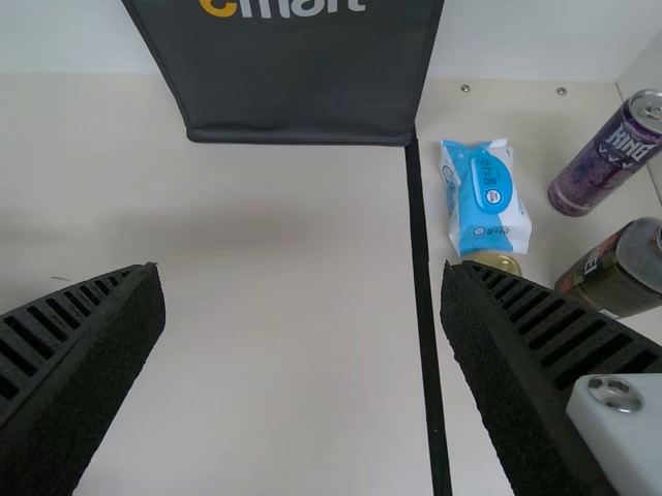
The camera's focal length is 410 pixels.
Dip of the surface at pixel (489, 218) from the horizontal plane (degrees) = 27
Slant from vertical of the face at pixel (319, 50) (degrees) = 2
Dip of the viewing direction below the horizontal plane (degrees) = 65
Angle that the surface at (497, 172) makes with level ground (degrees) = 1
